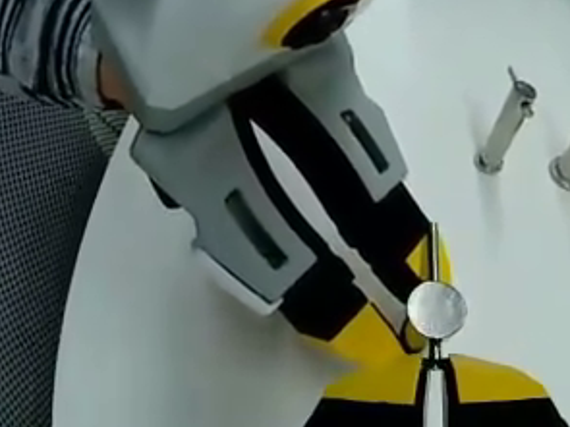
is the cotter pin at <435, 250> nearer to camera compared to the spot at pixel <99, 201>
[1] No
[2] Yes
2
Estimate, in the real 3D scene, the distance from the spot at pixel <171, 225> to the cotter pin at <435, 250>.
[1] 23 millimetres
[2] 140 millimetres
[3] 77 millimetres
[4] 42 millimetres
2
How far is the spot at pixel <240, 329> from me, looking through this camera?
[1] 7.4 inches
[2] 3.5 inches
1
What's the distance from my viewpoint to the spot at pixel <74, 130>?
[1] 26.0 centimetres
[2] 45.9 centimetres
1
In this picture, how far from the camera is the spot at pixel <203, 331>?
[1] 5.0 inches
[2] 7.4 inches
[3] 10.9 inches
2
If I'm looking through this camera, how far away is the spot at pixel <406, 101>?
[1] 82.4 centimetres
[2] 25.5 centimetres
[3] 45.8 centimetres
2
